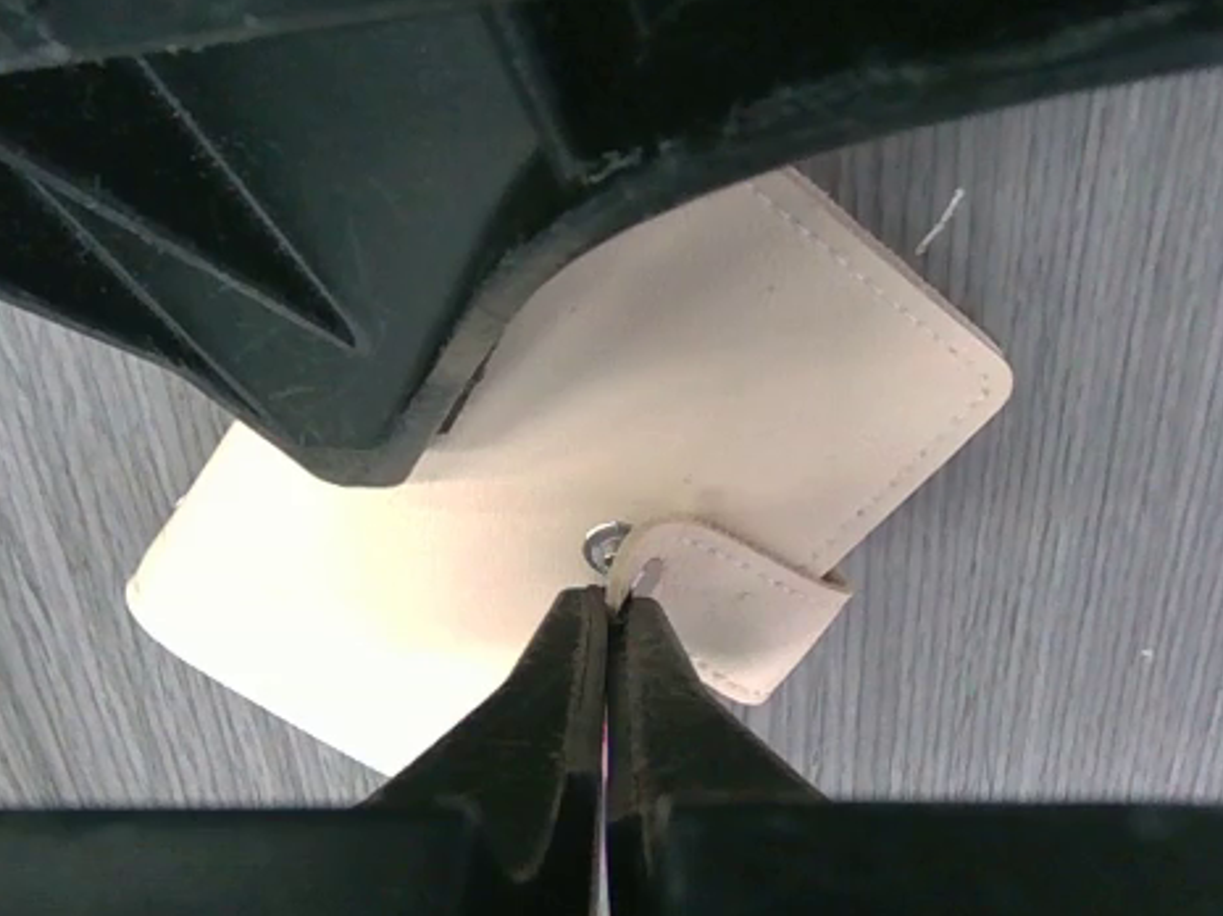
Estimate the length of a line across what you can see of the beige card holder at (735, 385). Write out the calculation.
Actual size ≈ 11.3 cm
Edge pixels: (241, 693), (972, 327)
Size in the image = sqrt((972 - 241)^2 + (693 - 327)^2) = 818 px
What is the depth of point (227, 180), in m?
0.090
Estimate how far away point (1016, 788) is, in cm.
19.8
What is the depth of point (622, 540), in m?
0.153
